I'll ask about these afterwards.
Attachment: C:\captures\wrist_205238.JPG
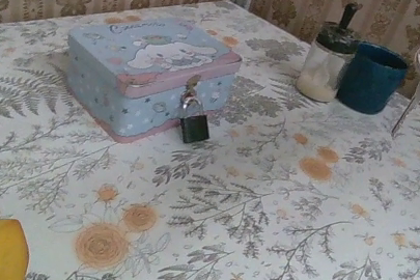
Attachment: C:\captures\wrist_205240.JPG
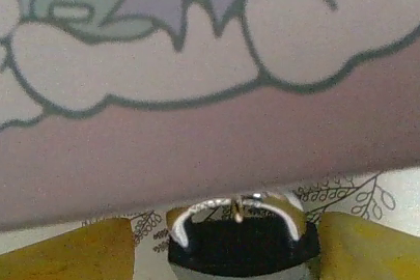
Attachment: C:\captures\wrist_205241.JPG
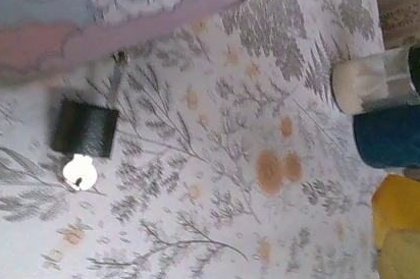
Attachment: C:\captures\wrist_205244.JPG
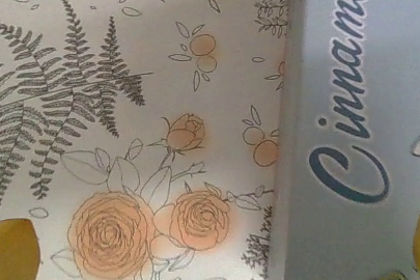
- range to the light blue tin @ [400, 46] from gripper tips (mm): 76
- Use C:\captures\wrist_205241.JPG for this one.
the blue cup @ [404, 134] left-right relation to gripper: right
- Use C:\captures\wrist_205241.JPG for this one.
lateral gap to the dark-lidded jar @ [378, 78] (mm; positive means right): 220
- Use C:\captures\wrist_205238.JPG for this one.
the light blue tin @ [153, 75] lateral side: left
